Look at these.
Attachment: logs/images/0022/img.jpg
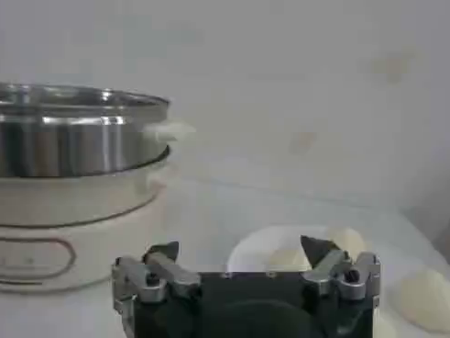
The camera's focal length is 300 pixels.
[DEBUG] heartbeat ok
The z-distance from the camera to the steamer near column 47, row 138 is 0.29 m.
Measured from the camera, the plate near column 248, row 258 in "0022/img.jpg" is 0.43 m away.
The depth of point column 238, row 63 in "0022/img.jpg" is 0.68 m.
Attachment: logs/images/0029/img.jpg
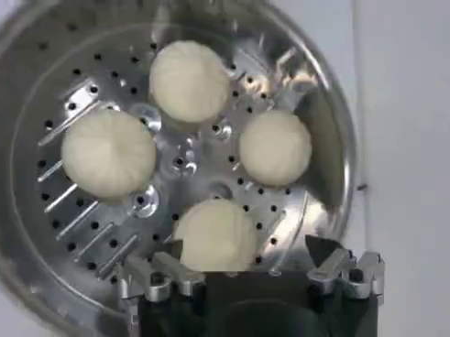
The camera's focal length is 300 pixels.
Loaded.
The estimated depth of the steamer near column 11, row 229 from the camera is 0.23 m.
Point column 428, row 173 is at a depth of 0.48 m.
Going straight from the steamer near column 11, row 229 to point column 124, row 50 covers 0.19 m.
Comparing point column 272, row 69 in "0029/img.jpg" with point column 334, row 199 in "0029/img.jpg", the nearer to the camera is point column 334, row 199 in "0029/img.jpg".
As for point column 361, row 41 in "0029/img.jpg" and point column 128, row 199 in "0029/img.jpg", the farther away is point column 361, row 41 in "0029/img.jpg".
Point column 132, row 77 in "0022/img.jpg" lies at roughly 0.73 m from the camera.
